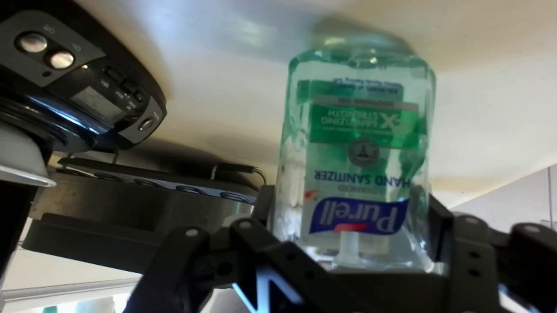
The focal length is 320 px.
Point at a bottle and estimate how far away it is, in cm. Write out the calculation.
Location: (350, 212)
Opposite edges: (280, 151), (426, 153)
Size in pixels = sqrt((426 - 280)^2 + (153 - 151)^2) = 146 px
Physical size ≈ 6.5 cm
Depth = focal length * physical size / size in pixels = 320 * 6.5 / 146 = 14.2 cm
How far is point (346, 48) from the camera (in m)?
0.154
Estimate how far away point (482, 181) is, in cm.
31.5
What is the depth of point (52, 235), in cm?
39.3
